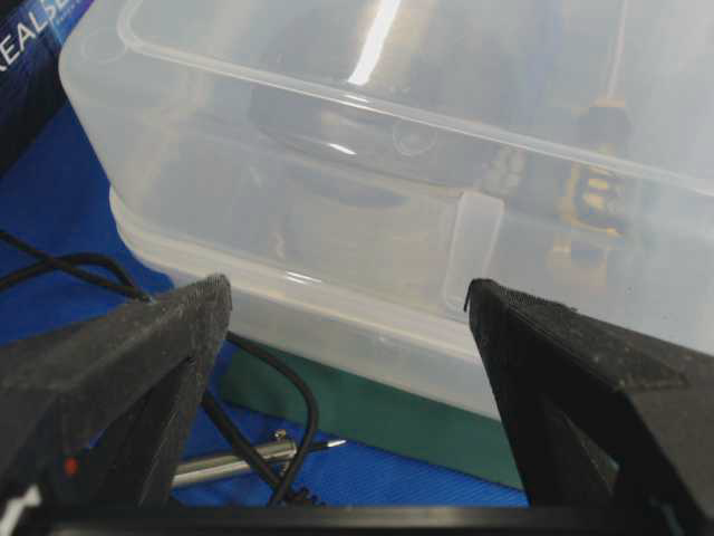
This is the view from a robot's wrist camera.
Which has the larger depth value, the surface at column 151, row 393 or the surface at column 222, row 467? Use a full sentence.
Of the surface at column 151, row 393 and the surface at column 222, row 467, the more distant from the viewpoint is the surface at column 222, row 467.

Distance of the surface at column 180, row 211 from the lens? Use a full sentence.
The camera sees the surface at column 180, row 211 at a depth of 0.22 m.

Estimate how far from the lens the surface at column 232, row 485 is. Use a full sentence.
The camera's distance to the surface at column 232, row 485 comes out to 0.26 m.

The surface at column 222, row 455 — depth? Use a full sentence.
The camera's distance to the surface at column 222, row 455 comes out to 0.26 m.

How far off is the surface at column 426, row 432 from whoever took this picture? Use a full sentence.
The z-distance from the camera to the surface at column 426, row 432 is 0.26 m.

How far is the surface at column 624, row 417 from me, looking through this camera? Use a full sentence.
The surface at column 624, row 417 appears at a camera distance of 0.09 m.

